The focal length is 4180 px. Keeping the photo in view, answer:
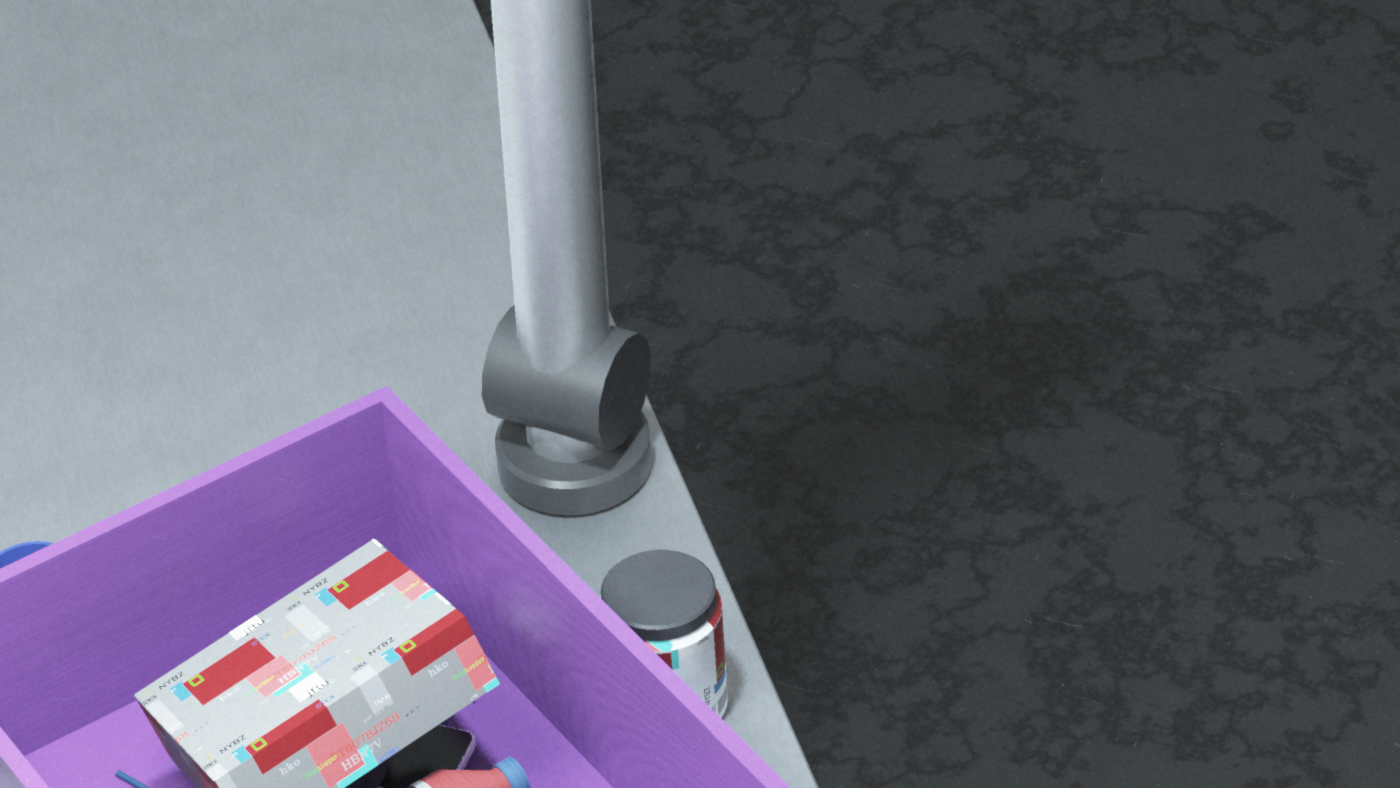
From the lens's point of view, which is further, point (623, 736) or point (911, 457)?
point (911, 457)

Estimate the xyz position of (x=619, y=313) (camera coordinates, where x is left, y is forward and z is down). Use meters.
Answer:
(0.089, 4.641, -0.089)

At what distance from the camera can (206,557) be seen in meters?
3.003

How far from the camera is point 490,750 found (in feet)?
9.794

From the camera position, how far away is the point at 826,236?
15.504 ft

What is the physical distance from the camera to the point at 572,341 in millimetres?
3088

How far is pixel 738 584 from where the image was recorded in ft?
14.126

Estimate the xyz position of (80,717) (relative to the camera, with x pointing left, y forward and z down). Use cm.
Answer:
(44.7, 301.6, 23.3)

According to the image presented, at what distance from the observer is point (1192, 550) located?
431.1cm

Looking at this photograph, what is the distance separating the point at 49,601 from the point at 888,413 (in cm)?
169.7

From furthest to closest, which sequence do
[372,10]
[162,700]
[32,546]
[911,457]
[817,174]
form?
[817,174] → [911,457] → [372,10] → [32,546] → [162,700]

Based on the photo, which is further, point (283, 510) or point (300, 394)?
point (300, 394)

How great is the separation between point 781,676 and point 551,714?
4.013ft

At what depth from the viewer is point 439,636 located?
9.182 feet

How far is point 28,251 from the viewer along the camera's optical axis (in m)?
3.444

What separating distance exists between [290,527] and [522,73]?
1.244 feet

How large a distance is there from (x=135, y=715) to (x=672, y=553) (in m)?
0.413
